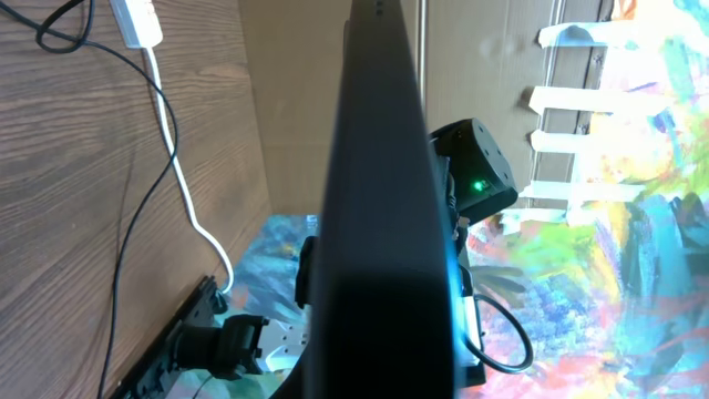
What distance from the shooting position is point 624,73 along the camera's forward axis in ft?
2.832

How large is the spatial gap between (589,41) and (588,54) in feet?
0.097

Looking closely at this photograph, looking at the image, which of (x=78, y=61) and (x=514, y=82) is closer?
(x=78, y=61)

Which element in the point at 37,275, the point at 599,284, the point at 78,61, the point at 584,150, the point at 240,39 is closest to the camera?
the point at 37,275

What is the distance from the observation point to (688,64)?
0.849 metres

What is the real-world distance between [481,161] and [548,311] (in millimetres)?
1131

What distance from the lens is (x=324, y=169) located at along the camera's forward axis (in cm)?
102.0

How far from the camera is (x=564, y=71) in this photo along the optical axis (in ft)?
2.856

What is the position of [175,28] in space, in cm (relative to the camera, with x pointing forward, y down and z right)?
(60.8, -29.2, -30.6)

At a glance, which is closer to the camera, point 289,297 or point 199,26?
point 199,26

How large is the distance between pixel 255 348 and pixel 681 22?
1131mm

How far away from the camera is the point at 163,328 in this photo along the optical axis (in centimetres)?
56.8

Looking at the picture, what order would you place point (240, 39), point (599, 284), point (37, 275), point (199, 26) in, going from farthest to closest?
1. point (599, 284)
2. point (240, 39)
3. point (199, 26)
4. point (37, 275)

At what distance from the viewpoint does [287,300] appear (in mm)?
1226

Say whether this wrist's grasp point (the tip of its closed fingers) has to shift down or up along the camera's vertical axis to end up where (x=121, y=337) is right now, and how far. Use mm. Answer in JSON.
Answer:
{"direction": "down", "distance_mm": 152}

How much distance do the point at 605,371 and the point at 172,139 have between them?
151.9 centimetres

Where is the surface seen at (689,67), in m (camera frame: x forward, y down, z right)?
(0.851, -0.317, 0.796)

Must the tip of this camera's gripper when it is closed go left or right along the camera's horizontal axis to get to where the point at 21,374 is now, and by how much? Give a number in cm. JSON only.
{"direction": "left", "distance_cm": 33.0}

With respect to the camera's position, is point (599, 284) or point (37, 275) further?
point (599, 284)

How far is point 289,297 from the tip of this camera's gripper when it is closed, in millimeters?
1183

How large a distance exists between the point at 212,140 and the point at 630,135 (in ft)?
3.341

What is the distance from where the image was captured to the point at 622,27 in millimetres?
827

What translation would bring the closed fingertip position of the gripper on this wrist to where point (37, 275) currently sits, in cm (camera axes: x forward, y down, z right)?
(27.5, 4.4, -32.9)

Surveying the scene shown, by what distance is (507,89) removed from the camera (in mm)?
895

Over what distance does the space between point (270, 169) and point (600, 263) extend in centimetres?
101.7

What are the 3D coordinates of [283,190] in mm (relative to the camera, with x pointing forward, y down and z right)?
(1058, -29, -212)

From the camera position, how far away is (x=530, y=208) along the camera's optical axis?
39.94 inches
